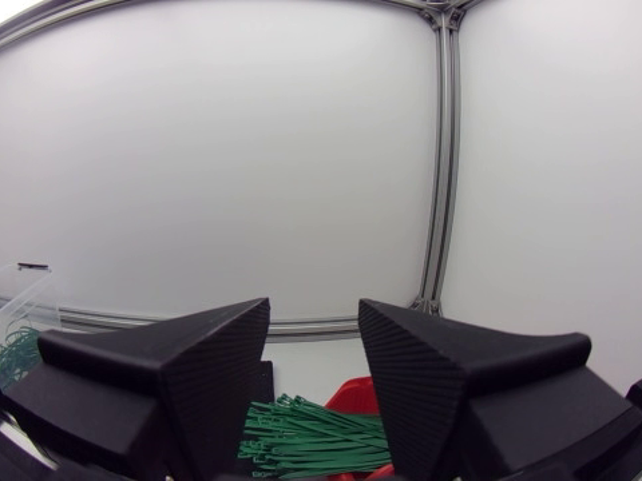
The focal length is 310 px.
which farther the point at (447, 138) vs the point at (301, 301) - the point at (301, 301)
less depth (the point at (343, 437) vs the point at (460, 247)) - the point at (343, 437)
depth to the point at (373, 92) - 56.5 cm
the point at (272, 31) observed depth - 49.4 cm
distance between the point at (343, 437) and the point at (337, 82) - 60.3 cm
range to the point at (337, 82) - 54.8 cm
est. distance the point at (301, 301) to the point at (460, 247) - 36.7 cm
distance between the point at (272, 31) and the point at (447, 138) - 42.4 cm
